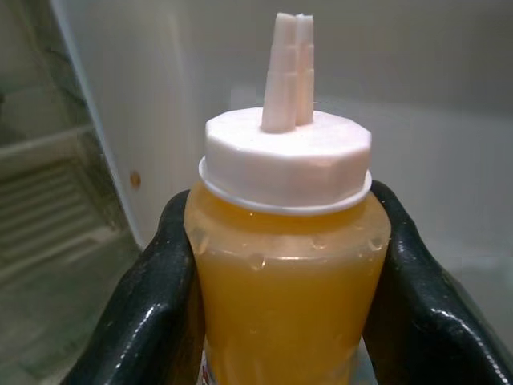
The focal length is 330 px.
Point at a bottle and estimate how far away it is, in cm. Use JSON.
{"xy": [287, 228], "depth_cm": 5.8}
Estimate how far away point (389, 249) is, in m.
0.06
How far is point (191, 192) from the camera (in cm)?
7.1
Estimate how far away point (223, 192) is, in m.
0.06
